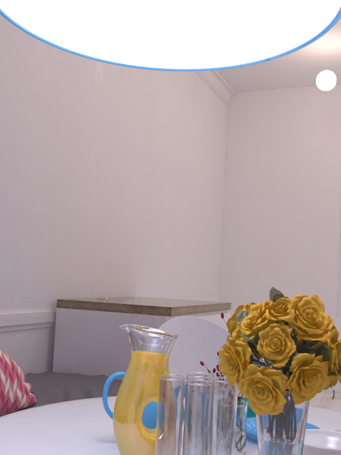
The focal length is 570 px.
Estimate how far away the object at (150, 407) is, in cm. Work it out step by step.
Endpoints: (109, 376), (155, 428)
True size ~ 15.0 cm
Size in pixels = sqrt((155 - 109)**2 + (428 - 376)**2) = 69 px
Distance = focal length * true size / size in pixels = 570 * 15.0 / 69 = 123.9 cm
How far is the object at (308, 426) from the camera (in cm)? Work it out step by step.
Endpoints: (246, 420), (319, 428)
True size ~ 17.1 cm
Size in pixels = sqrt((319 - 246)**2 + (428 - 420)**2) = 73 px
Distance = focal length * true size / size in pixels = 570 * 17.1 / 73 = 133.5 cm
